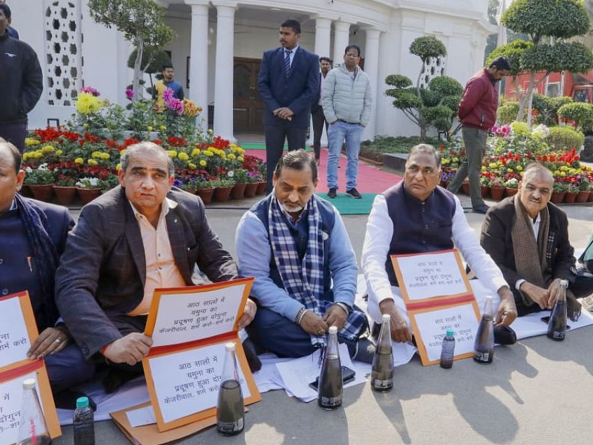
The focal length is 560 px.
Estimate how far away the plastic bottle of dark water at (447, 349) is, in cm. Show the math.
Edge pixels: (450, 329), (446, 369)
Actual span ≈ 23.2 cm
Apparent span = √((450 - 446)² + (369 - 329)²) = 40 px
Distance from the camera = focal length · actual span / apparent span = 560 · 23.2 / 40 = 324.8 cm
